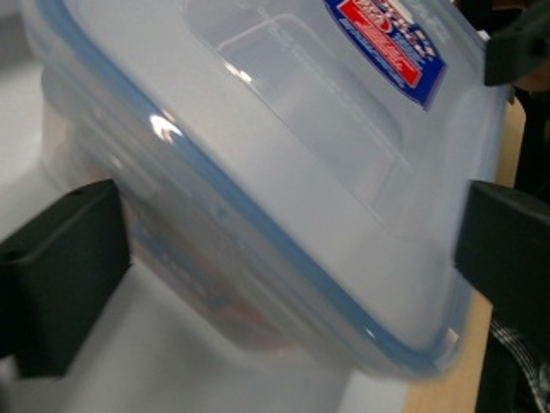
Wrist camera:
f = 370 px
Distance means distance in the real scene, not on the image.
**What is the distance between the spot at (404, 283) and the spot at (97, 167), measured point to point?**
83 mm.

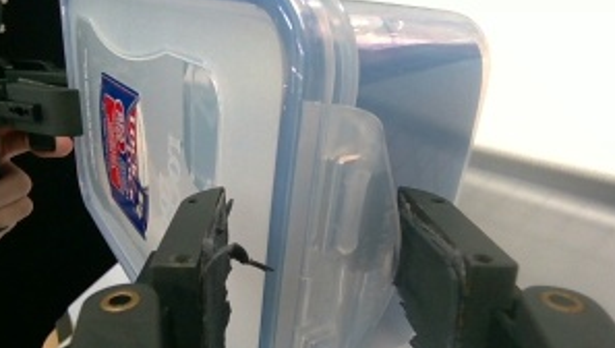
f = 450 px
**What is the distance between the spot at (301, 19) and the spot at (336, 214), measured point to point?**
37 mm.

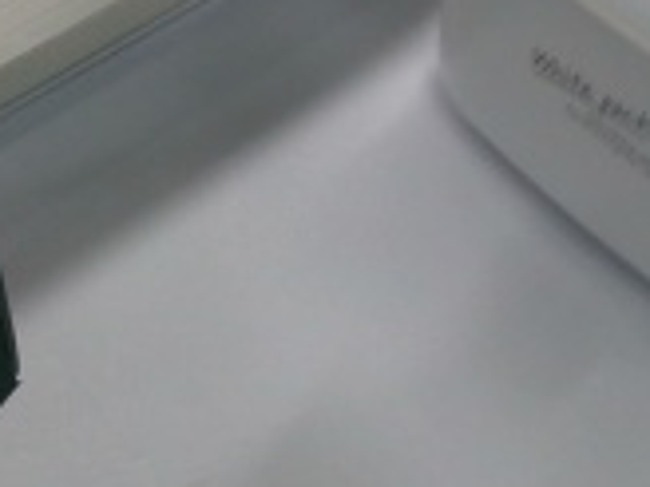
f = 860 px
**What is the distance between the spot at (418, 156) and the spot at (148, 314), measured point to point?**
64 mm.

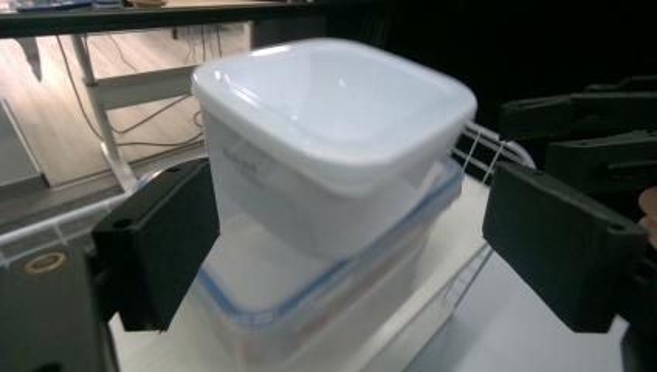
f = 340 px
**What is the distance between the spot at (225, 261) and the box @ (310, 310), measured point to point?**
52 mm.

